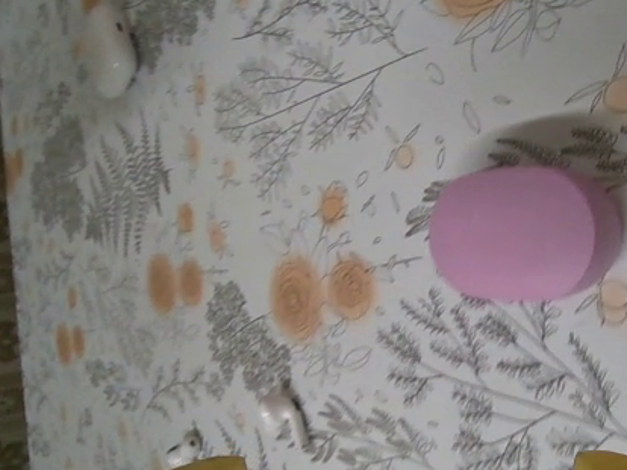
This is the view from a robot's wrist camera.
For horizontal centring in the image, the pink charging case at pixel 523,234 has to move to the left.
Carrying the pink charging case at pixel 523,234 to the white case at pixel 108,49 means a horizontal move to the left in the frame.
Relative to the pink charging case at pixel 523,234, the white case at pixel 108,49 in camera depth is farther.
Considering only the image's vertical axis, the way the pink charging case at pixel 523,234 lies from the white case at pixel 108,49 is down.
